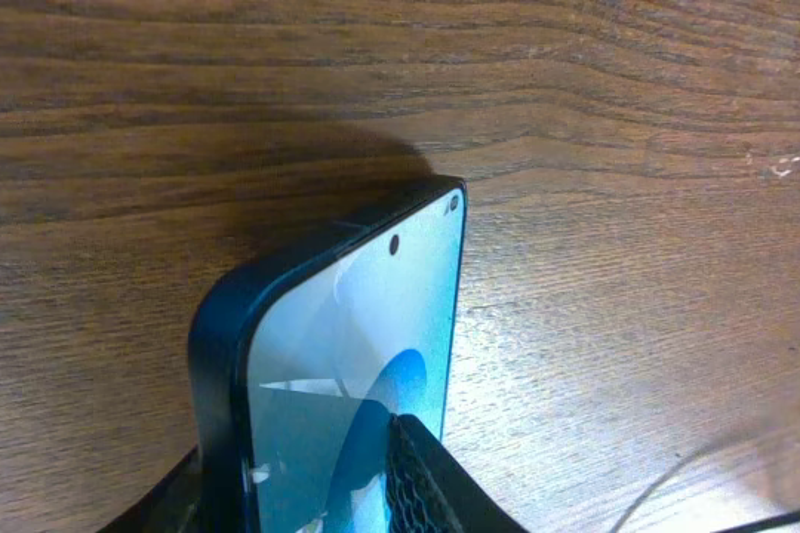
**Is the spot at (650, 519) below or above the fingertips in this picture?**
Below.

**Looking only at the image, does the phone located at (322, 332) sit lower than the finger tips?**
No.

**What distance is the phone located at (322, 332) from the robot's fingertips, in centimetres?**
About 3.6 cm.

